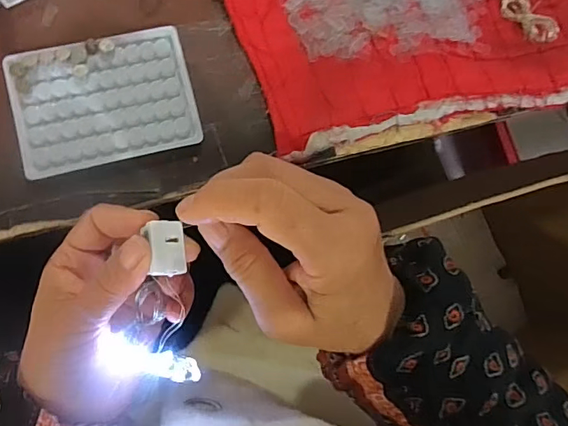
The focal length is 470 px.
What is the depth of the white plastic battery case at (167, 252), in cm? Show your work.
Opposite edges: (163, 220), (163, 277)
True size ≈ 2.9 cm
Apparent size = 277 - 220 = 57 px
Distance from the camera = focal length * true size / apparent size = 470 * 2.9 / 57 = 23.9 cm
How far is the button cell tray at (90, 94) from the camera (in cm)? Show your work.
Opposite edges: (14, 120), (190, 80)
True size ≈ 13.5 cm
Apparent size = sqrt((190 - 14)^2 + (120 - 80)^2) = 180 px
Distance from the camera = focal length * true size / apparent size = 470 * 13.5 / 180 = 35.2 cm
